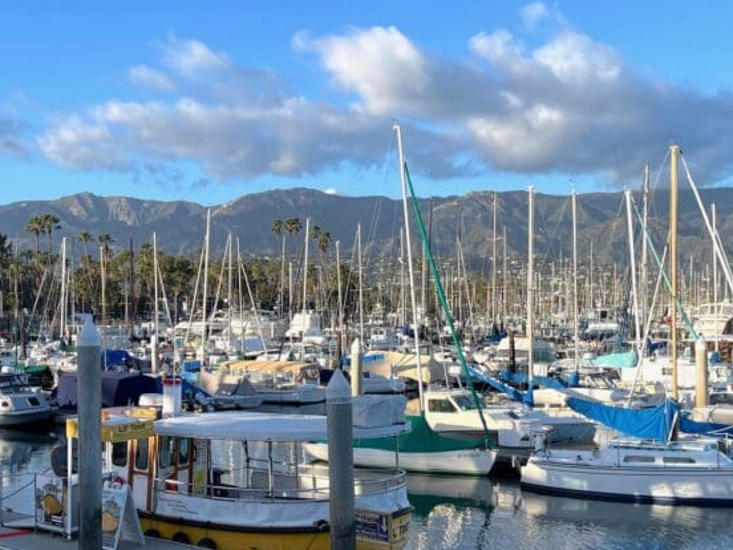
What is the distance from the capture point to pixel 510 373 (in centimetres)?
5699

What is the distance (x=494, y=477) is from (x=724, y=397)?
1613 cm

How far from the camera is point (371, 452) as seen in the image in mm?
32287

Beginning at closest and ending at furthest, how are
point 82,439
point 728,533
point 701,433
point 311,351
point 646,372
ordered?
point 82,439, point 728,533, point 701,433, point 646,372, point 311,351

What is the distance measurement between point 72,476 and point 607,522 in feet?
47.4

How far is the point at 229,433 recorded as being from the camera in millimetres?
18466

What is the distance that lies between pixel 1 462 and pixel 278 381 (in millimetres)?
18878

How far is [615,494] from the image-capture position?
93.3 ft

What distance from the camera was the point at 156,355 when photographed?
52.4m

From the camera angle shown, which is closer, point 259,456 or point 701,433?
point 259,456

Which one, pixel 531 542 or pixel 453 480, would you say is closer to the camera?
pixel 531 542

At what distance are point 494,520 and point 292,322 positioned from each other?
53.8 metres

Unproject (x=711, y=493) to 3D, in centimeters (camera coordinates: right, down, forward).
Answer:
(971, 620, 2748)

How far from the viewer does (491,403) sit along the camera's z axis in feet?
156

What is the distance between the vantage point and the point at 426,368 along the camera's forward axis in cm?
5265

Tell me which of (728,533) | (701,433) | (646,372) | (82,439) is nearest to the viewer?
(82,439)

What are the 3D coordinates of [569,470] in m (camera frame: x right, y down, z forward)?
(6.08, 5.93, 29.06)

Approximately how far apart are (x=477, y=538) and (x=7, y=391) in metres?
31.1

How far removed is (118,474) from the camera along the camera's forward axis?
19451mm

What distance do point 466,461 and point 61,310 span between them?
1735 inches

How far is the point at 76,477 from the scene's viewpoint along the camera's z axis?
19223 millimetres

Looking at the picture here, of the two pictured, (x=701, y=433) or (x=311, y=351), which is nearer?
(x=701, y=433)

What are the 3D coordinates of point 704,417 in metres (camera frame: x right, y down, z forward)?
(12.75, 5.45, 36.94)
